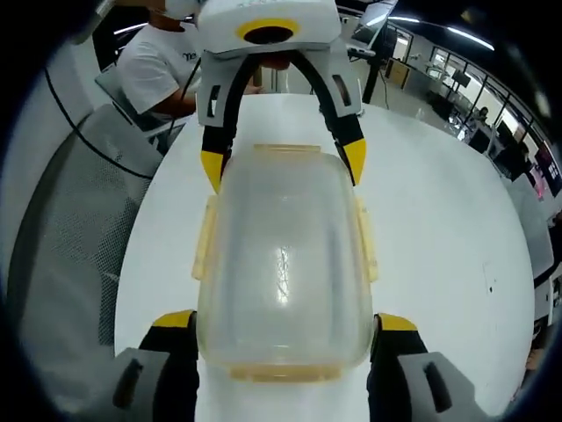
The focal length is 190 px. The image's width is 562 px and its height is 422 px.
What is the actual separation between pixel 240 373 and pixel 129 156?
329mm

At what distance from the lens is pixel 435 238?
202 millimetres

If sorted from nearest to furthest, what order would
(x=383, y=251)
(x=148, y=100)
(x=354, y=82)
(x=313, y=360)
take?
1. (x=313, y=360)
2. (x=354, y=82)
3. (x=383, y=251)
4. (x=148, y=100)

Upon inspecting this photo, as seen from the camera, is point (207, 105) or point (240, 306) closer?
point (240, 306)

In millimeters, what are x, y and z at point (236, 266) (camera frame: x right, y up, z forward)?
(-24, -23, 96)

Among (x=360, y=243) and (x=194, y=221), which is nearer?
(x=360, y=243)

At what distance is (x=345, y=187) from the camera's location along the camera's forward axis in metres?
0.13

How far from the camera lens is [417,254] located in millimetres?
191

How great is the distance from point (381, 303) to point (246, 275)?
155mm

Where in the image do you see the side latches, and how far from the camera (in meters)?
(204, 237), 0.114 meters

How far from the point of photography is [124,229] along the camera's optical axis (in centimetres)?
21.0

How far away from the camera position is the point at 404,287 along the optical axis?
0.562ft

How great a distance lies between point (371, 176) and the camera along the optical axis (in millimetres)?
250

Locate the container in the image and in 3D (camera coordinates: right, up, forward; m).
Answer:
(283, 255), at (0.001, -0.017, 0.099)

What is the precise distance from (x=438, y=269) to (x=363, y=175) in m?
0.18

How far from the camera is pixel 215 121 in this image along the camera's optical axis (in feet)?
0.40

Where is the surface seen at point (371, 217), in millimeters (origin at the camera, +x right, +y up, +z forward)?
(112, 9, 215)

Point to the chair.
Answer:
[61,255]

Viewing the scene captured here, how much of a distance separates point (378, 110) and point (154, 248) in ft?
1.86

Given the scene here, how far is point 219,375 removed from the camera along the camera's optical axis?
128 mm
